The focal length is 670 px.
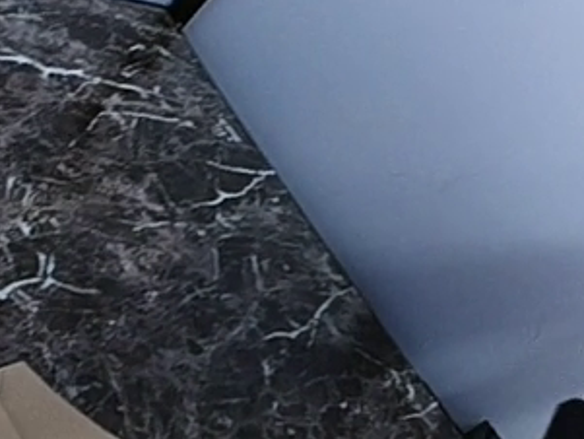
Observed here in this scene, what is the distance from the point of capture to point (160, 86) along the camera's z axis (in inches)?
30.31

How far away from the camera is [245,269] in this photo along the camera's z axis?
2.188ft

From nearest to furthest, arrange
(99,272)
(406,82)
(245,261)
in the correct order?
(99,272), (245,261), (406,82)

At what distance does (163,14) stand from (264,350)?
521 mm

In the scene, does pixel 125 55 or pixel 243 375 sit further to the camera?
pixel 125 55

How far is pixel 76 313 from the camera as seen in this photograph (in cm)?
48.2

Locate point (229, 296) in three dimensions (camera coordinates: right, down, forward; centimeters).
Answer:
(-5.9, 7.1, 62.2)

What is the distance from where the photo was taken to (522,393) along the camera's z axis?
771 mm

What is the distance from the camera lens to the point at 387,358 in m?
0.74

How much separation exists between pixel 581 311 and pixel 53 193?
583 mm

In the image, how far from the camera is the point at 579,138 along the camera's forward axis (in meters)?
0.71

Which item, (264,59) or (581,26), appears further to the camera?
(264,59)

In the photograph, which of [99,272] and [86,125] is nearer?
[99,272]

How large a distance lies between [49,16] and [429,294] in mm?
565

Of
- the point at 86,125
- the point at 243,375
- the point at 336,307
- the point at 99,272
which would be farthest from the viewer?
the point at 336,307

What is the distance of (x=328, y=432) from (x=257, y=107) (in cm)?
49.9

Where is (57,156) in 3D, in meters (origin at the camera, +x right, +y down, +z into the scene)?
(-0.210, -0.056, 0.570)

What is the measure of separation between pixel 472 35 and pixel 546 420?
485mm

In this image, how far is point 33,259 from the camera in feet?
1.59

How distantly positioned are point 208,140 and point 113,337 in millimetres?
334

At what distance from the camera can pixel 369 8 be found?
2.721 feet

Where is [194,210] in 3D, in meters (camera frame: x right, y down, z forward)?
(-0.098, -0.009, 0.670)

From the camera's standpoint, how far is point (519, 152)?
74.5cm
